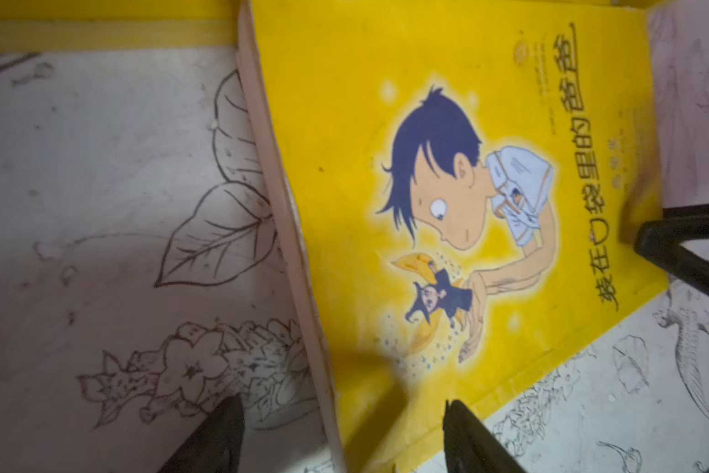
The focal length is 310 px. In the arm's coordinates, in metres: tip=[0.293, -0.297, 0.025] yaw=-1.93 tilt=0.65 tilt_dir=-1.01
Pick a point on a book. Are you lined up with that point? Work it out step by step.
Book: pixel (394, 211)
Going straight down, the gripper lands at: (338, 421)
Offset right in the image ≈ 0.019 m
Offset up in the image ≈ 0.061 m
Image right, in the arm's axes = (cos(yaw), sin(yaw)) = (cos(-1.93), sin(-1.93)) = (-0.352, -0.936)
Image up, in the arm's axes = (-sin(yaw), cos(yaw)) = (0.936, -0.352)
Move = offset right · image right + offset up · image up = 0.019 · (-0.352, -0.936) + 0.061 · (0.936, -0.352) = (0.050, -0.039) m
New position = tip + move = (0.293, -0.297) + (0.050, -0.039) = (0.343, -0.336) m
Length of the move = √(0.050² + (-0.039)²) = 0.063 m
Lined up (within 0.02 m)? 0.063 ≥ 0.02, so no
